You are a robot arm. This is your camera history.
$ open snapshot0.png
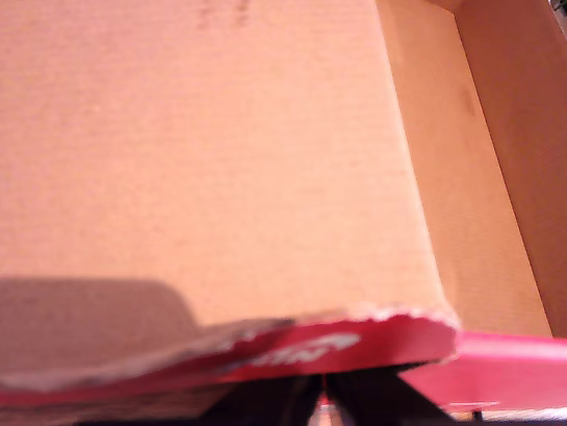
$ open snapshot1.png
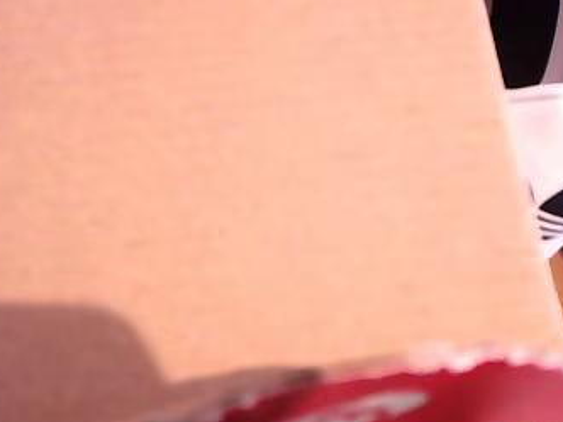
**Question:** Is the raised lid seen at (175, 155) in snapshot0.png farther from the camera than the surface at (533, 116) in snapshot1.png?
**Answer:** No.

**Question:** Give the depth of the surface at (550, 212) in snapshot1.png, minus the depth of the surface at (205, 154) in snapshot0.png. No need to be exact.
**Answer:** 76 millimeters.

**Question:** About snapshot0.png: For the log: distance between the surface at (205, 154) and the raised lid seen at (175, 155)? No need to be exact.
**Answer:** Approx. 6 millimeters.

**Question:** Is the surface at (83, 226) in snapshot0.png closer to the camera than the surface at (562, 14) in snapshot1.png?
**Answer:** Yes.

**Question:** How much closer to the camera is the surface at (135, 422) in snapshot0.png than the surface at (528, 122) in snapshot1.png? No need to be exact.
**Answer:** 104 millimeters.

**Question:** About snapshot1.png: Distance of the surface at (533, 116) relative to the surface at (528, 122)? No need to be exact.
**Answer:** Approx. 2 millimeters.

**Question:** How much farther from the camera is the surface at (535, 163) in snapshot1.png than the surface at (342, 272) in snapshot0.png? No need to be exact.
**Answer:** 78 millimeters.

